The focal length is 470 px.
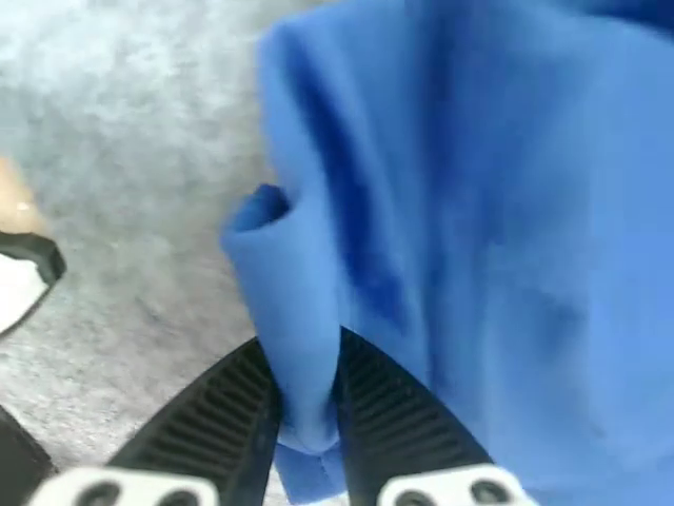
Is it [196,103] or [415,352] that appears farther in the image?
[415,352]

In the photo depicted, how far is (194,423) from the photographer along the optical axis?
0.293ft

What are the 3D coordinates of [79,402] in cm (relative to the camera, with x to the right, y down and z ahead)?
(-9.6, 5.3, 17.1)

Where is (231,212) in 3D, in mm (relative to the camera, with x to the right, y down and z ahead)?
(-29, -10, 120)

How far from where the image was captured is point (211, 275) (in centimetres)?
13.3

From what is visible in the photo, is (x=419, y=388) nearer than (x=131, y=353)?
Yes

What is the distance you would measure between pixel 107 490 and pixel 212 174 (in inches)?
2.72

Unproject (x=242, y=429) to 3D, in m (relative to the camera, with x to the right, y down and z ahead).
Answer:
(-0.020, 0.033, 0.090)

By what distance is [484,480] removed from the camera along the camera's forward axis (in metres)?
0.075

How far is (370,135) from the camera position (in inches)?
4.04

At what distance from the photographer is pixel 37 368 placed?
0.159 m

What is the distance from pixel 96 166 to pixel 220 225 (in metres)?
0.031

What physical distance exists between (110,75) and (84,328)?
0.082m

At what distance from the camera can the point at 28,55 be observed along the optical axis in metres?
0.098

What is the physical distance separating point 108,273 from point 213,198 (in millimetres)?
42

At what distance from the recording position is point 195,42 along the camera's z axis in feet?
0.315

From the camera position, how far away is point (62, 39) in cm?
9.6

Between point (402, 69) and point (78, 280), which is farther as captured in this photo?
point (78, 280)

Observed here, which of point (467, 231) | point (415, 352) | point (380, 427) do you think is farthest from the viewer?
point (415, 352)

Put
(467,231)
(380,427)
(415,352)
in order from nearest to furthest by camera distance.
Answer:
(380,427) → (467,231) → (415,352)

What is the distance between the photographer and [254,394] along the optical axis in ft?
0.326

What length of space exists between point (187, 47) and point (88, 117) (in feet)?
0.096

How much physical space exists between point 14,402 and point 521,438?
17.7 centimetres
